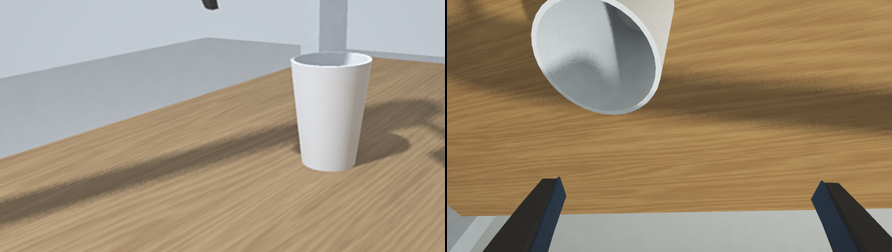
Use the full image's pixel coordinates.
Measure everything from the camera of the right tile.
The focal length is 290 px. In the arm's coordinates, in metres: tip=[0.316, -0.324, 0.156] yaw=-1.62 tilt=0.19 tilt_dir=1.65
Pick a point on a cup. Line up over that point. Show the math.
Cup: pixel (603, 50)
Where the gripper would land: (717, 27)
Error right in the image ~ -0.083 m
Error up in the image ~ -0.006 m
Image right, in the arm's axes = (cos(yaw), sin(yaw)) = (cos(-1.62), sin(-1.62)) = (-0.049, -0.999)
Image up, in the arm's axes = (-sin(yaw), cos(yaw)) = (0.999, -0.049)
Move = error right * image right + error up * image up = -0.083 * (-0.049, -0.999) + (-0.006) * (0.999, -0.049) = (-0.002, 0.083) m
Goal = tip + move = (0.316, -0.324) + (-0.002, 0.083) = (0.314, -0.241) m
Distance to move = sqrt((-0.002)**2 + 0.083**2) = 0.083 m
Lined up before moving (within 0.02 m)? 0.083 >= 0.02, so no
